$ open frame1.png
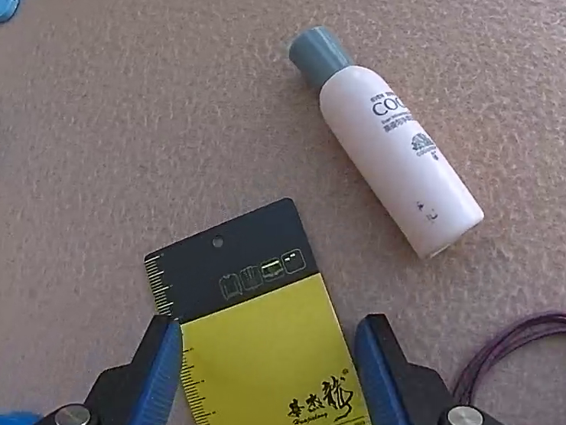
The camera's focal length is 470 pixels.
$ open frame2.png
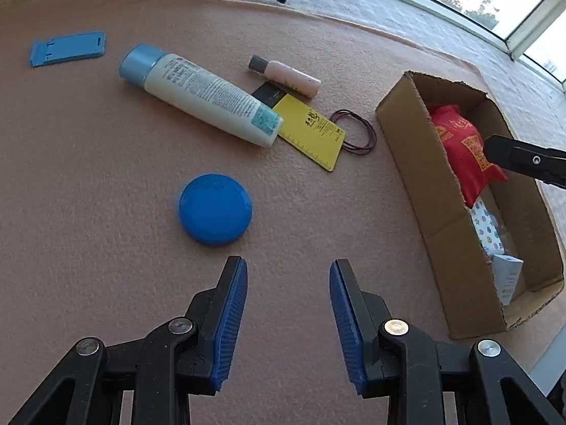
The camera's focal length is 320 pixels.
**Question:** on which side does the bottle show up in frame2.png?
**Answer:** left

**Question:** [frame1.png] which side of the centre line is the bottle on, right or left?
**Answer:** right

